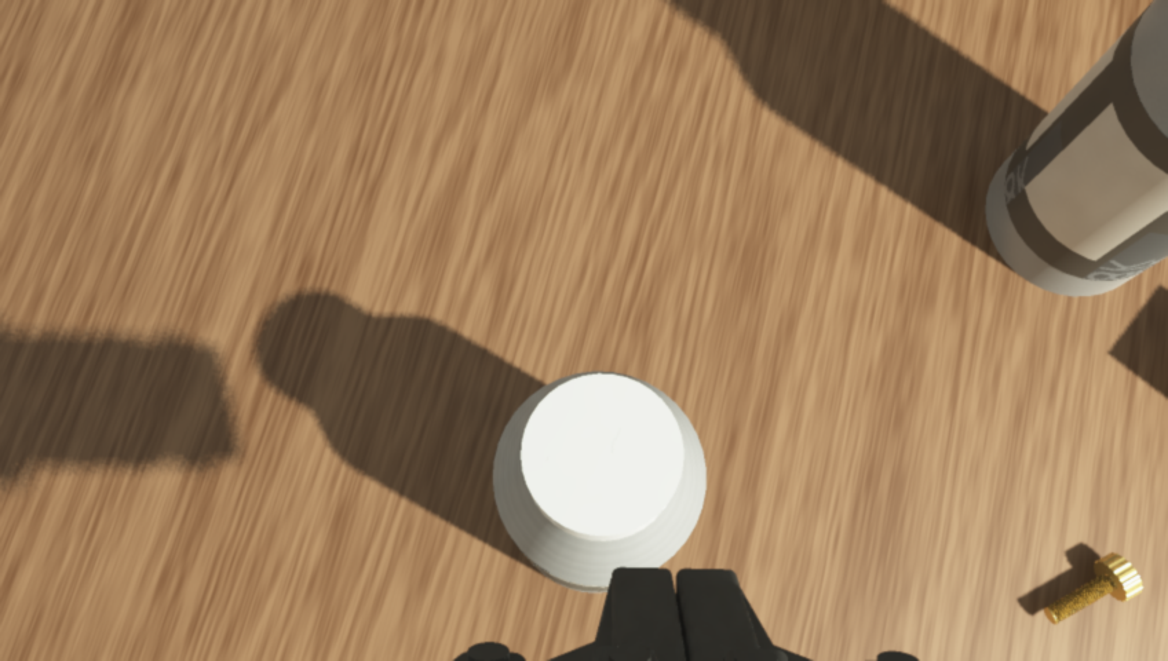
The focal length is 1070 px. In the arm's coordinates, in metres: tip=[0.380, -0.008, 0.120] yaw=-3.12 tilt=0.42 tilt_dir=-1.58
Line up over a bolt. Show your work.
Bolt: pixel (1105, 583)
Where the gripper would land: (626, 641)
Offset right in the image ≈ 0.124 m
Offset up in the image ≈ 0.018 m
Image right, in the arm's axes = (cos(yaw), sin(yaw)) = (cos(-3.12), sin(-3.12)) = (-1.000, -0.022)
Image up, in the arm's axes = (-sin(yaw), cos(yaw)) = (0.022, -1.000)
Move = offset right × image right + offset up × image up = 0.124 × (-1.000, -0.022) + 0.018 × (0.022, -1.000) = (-0.124, -0.021) m
Goal = tip + move = (0.380, -0.008) + (-0.124, -0.021) = (0.256, -0.029) m
Distance to move = √((-0.124)² + (-0.021)²) = 0.126 m
Lined up before the move (within 0.02 m)? 0.126 ≥ 0.02, so no
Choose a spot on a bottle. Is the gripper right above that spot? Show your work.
Bottle: pixel (598, 478)
Where the gripper would land: (626, 641)
Offset right in the image ≈ -0.010 m
Offset up in the image ≈ 0.030 m
Image right, in the arm's axes = (cos(yaw), sin(yaw)) = (cos(-3.12), sin(-3.12)) = (-1.000, -0.022)
Image up, in the arm's axes = (-sin(yaw), cos(yaw)) = (0.022, -1.000)
Move = offset right × image right + offset up × image up = -0.010 × (-1.000, -0.022) + 0.030 × (0.022, -1.000) = (0.011, -0.030) m
Goal = tip + move = (0.380, -0.008) + (0.011, -0.030) = (0.391, -0.038) m
Distance to move = √(0.011² + (-0.030)²) = 0.032 m
Lined up (within 0.02 m)? 0.032 ≥ 0.02, so no
